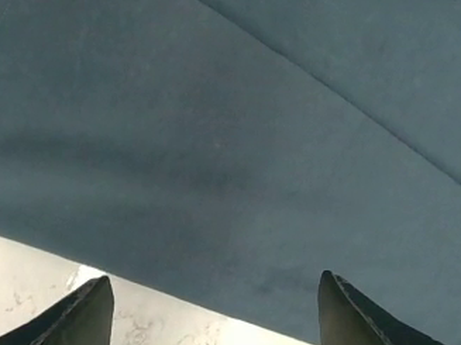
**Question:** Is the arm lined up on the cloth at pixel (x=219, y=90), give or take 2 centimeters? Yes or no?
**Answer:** no

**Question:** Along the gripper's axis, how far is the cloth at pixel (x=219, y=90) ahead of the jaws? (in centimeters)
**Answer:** 13.4

